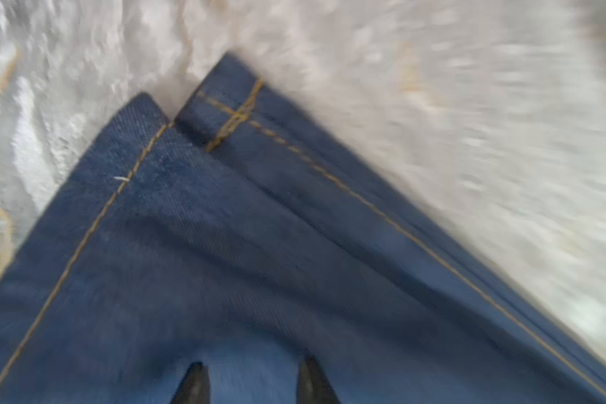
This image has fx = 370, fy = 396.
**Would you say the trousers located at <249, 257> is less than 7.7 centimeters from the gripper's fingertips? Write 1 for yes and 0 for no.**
1

